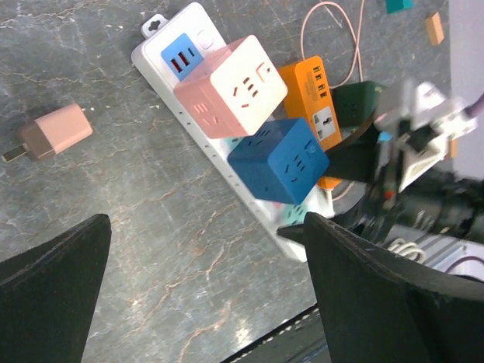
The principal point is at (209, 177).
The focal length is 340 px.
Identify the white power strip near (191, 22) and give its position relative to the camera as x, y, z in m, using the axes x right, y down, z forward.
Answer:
(-0.016, -0.138, 0.298)
